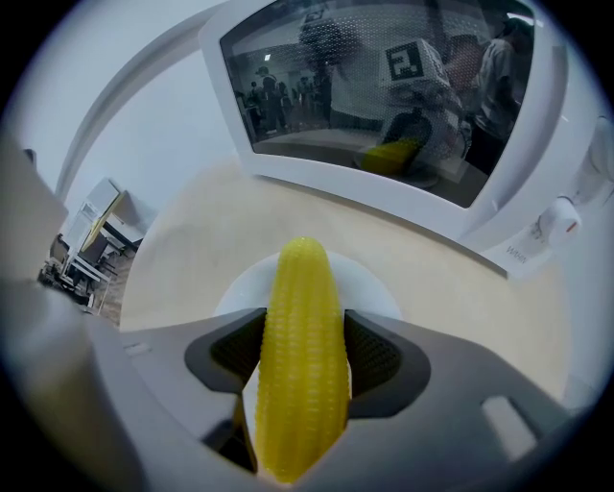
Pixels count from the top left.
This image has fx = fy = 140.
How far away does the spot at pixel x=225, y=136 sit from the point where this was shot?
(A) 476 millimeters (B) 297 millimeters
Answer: (A) 476 millimeters
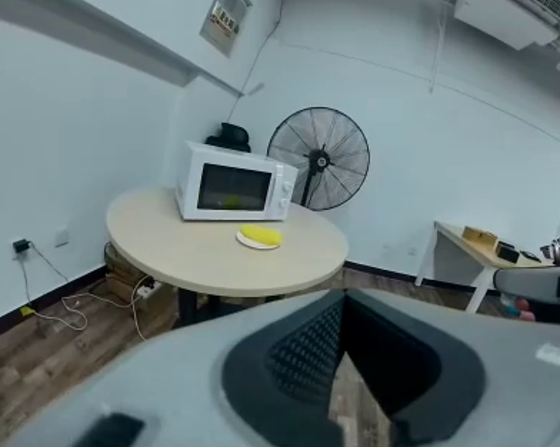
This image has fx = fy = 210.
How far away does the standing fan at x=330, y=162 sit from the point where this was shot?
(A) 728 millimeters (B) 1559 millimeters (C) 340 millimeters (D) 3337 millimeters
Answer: (B) 1559 millimeters
